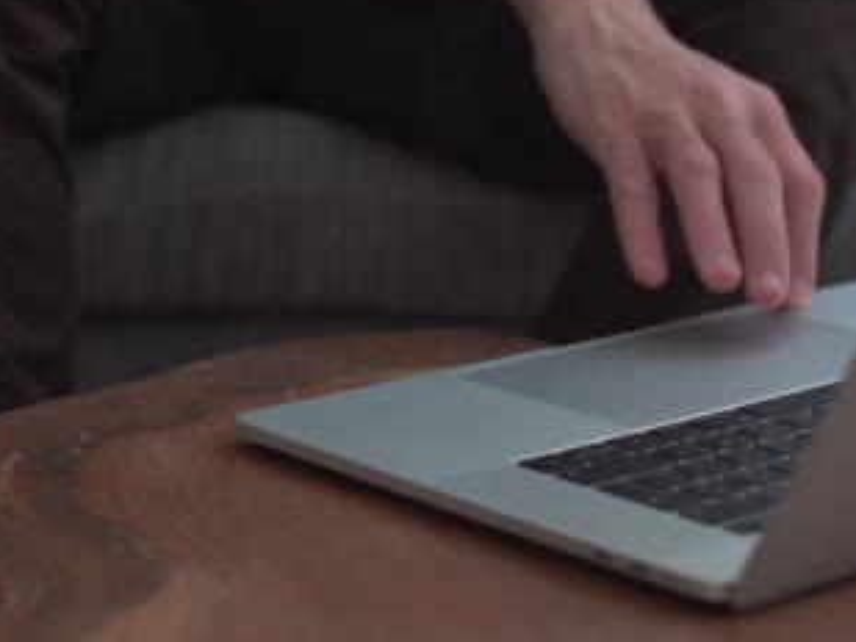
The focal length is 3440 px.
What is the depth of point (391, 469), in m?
1.14
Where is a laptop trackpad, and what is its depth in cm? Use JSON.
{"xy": [682, 366], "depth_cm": 126.7}
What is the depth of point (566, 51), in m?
1.50
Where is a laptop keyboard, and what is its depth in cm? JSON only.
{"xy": [702, 460], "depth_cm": 115.0}
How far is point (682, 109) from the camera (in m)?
1.38
